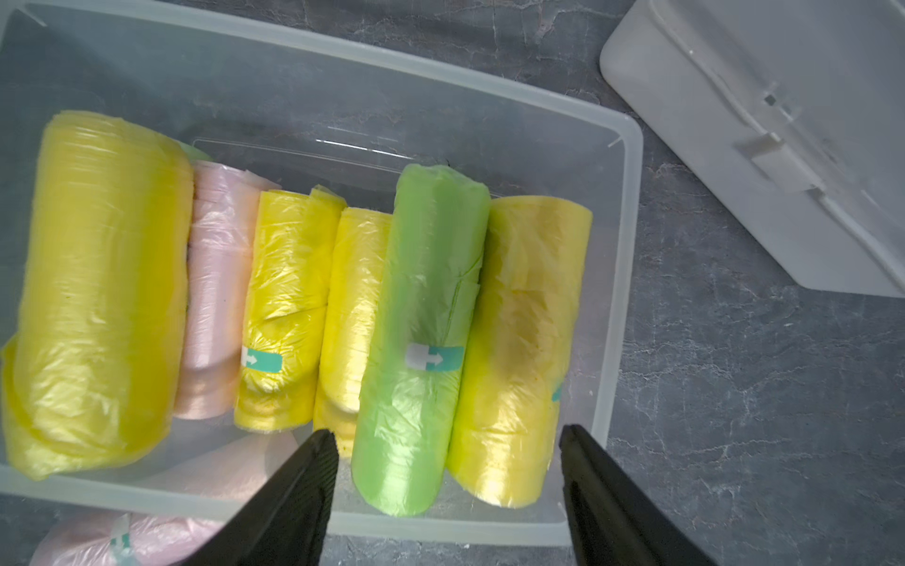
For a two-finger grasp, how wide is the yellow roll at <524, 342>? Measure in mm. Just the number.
50

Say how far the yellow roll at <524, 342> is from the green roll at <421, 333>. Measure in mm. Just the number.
47

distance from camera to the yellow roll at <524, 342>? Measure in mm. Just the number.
143

